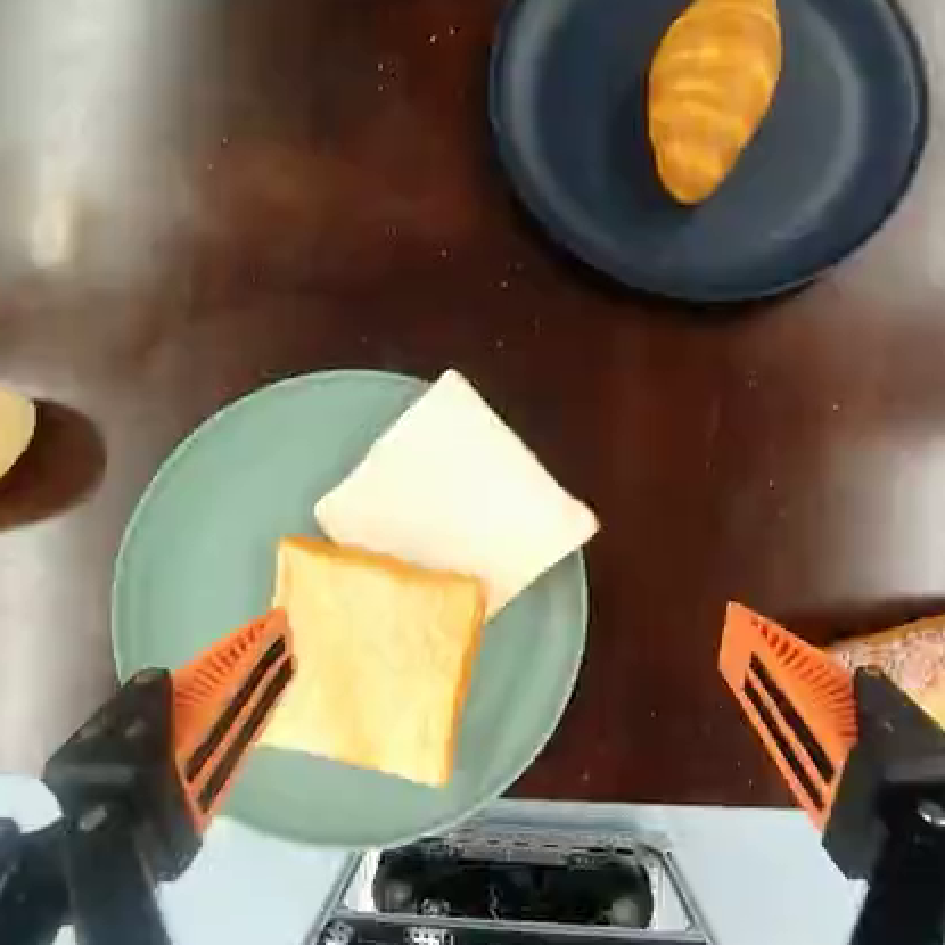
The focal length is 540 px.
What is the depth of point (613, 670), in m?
0.314
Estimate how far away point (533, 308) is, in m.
0.324
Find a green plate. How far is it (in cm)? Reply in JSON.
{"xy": [240, 486], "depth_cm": 31.5}
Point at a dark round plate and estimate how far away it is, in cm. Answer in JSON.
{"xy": [827, 167], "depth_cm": 32.0}
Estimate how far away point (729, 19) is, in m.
0.283
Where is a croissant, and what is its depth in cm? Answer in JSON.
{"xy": [720, 55], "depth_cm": 28.2}
